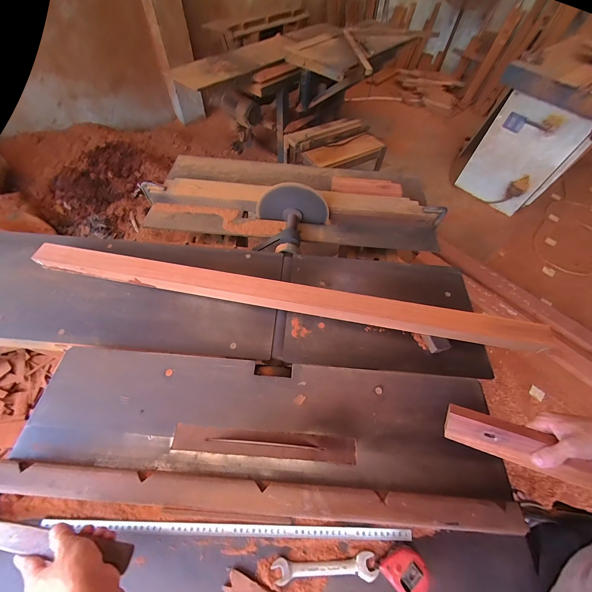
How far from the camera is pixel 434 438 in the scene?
50.6 centimetres

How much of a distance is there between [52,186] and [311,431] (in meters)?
2.195

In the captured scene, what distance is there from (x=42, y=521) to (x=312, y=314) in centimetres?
59.4

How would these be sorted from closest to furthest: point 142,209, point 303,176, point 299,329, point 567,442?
point 567,442, point 299,329, point 303,176, point 142,209

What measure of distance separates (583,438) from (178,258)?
0.885 meters

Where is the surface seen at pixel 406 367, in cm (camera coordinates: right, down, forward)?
(25.9, 16.8, 62.1)

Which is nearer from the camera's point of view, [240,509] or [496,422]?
[240,509]

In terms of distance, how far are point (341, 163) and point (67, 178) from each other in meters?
1.720

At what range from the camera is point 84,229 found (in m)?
1.637

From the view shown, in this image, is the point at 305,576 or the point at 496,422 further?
the point at 496,422

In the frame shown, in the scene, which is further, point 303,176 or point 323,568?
point 303,176

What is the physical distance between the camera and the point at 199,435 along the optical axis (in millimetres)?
502

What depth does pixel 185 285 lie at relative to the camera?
642 millimetres

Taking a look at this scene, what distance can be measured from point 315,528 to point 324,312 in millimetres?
396

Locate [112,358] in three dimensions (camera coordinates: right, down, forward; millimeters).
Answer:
(-389, 132, 560)

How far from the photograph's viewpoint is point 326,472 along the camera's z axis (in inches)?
18.76

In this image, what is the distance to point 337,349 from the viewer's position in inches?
24.53

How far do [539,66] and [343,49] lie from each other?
4.780 feet

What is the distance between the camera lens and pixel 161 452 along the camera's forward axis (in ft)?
1.584

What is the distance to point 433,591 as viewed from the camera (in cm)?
39.7

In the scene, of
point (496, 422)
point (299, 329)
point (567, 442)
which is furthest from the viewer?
point (299, 329)

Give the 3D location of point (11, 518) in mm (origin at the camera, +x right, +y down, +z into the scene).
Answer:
(-448, 350, 416)

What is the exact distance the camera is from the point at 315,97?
191.2cm
